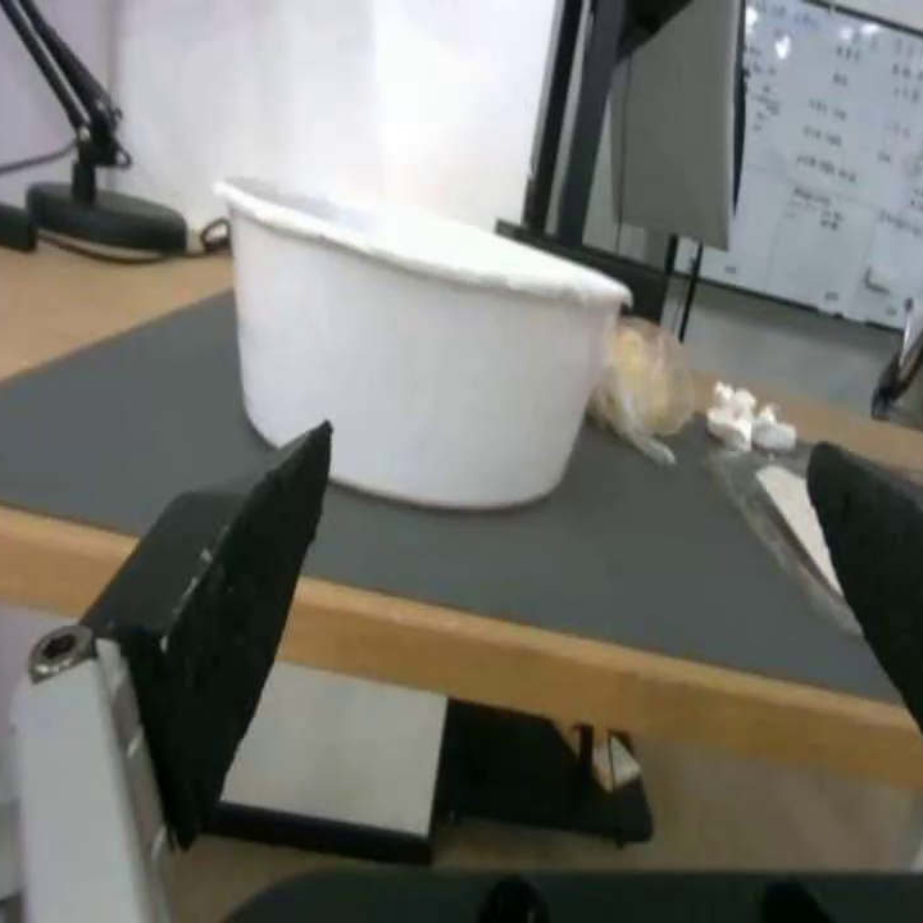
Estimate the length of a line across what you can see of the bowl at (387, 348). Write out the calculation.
Physical size ≈ 17.8 cm
Edges: (234, 300), (584, 411)
Size in pixels = √((584 − 234)² + (411 − 300)²) = 367 px
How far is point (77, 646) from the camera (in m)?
0.07
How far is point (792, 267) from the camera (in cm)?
296.4
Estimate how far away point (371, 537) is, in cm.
26.7
